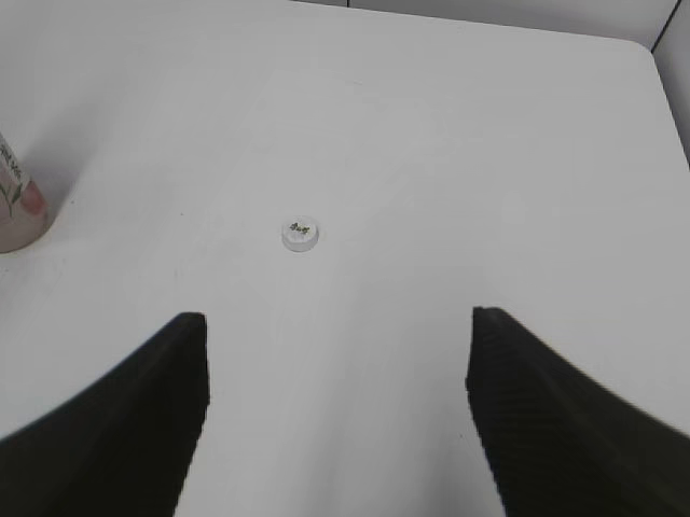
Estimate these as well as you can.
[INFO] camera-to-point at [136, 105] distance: 21.0 inches
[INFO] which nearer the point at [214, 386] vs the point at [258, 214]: the point at [214, 386]
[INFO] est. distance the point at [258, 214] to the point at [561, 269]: 10.0 inches
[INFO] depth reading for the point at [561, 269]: 16.8 inches
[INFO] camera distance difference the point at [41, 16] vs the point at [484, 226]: 6.6 inches
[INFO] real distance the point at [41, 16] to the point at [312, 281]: 19.1 inches
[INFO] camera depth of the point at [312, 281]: 16.2 inches
